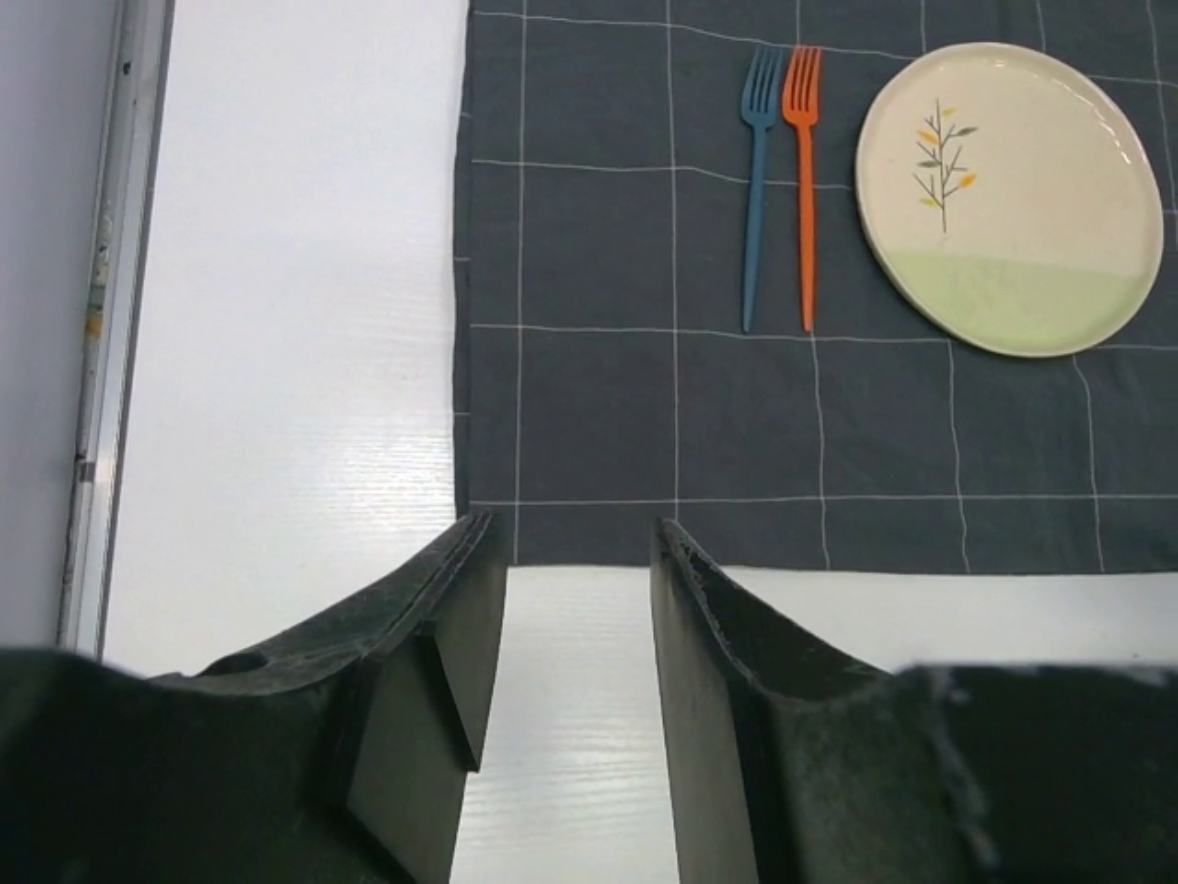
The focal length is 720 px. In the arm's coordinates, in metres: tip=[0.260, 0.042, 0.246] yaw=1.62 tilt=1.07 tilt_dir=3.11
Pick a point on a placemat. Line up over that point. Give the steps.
Placemat: at (873, 442)
Spot straight below the gripper: (528, 556)
Error right in the image ≈ 0.199 m
Error up in the image ≈ 0.068 m
Image right, in the arm's axes = (cos(yaw), sin(yaw)) = (cos(1.62), sin(1.62)) = (-0.049, 0.999)
Image up, in the arm's axes = (-sin(yaw), cos(yaw)) = (-0.999, -0.049)
Move = error right × image right + error up × image up = 0.199 × (-0.049, 0.999) + 0.068 × (-0.999, -0.049) = (-0.078, 0.195) m
Goal = tip + move = (0.260, 0.042) + (-0.078, 0.195) = (0.182, 0.237) m
Distance to move = √((-0.078)² + 0.195²) = 0.210 m
Lined up already (within 0.02 m)? 0.210 ≥ 0.02, so no
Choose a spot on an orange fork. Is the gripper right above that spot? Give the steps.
Orange fork: at (799, 96)
Spot straight below the gripper: (528, 556)
Error right in the image ≈ 0.161 m
Error up in the image ≈ 0.285 m
Image right, in the arm's axes = (cos(yaw), sin(yaw)) = (cos(1.62), sin(1.62)) = (-0.049, 0.999)
Image up, in the arm's axes = (-sin(yaw), cos(yaw)) = (-0.999, -0.049)
Move = error right × image right + error up × image up = 0.161 × (-0.049, 0.999) + 0.285 × (-0.999, -0.049) = (-0.293, 0.147) m
Goal = tip + move = (0.260, 0.042) + (-0.293, 0.147) = (-0.033, 0.189) m
Distance to move = √((-0.293)² + 0.147²) = 0.328 m
Lined up (within 0.02 m)? 0.328 ≥ 0.02, so no
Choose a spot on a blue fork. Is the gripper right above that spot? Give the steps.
Blue fork: at (762, 83)
Spot straight below the gripper: (528, 556)
Error right in the image ≈ 0.138 m
Error up in the image ≈ 0.292 m
Image right, in the arm's axes = (cos(yaw), sin(yaw)) = (cos(1.62), sin(1.62)) = (-0.049, 0.999)
Image up, in the arm's axes = (-sin(yaw), cos(yaw)) = (-0.999, -0.049)
Move = error right × image right + error up × image up = 0.138 × (-0.049, 0.999) + 0.292 × (-0.999, -0.049) = (-0.298, 0.124) m
Goal = tip + move = (0.260, 0.042) + (-0.298, 0.124) = (-0.038, 0.166) m
Distance to move = √((-0.298)² + 0.124²) = 0.323 m
Lined up (within 0.02 m)? 0.323 ≥ 0.02, so no
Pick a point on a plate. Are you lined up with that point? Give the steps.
Plate: at (1007, 185)
Spot straight below the gripper: (528, 556)
Error right in the image ≈ 0.298 m
Error up in the image ≈ 0.238 m
Image right, in the arm's axes = (cos(yaw), sin(yaw)) = (cos(1.62), sin(1.62)) = (-0.049, 0.999)
Image up, in the arm's axes = (-sin(yaw), cos(yaw)) = (-0.999, -0.049)
Move = error right × image right + error up × image up = 0.298 × (-0.049, 0.999) + 0.238 × (-0.999, -0.049) = (-0.252, 0.286) m
Goal = tip + move = (0.260, 0.042) + (-0.252, 0.286) = (0.008, 0.328) m
Distance to move = √((-0.252)² + 0.286²) = 0.381 m
Lined up (within 0.02 m)? 0.381 ≥ 0.02, so no
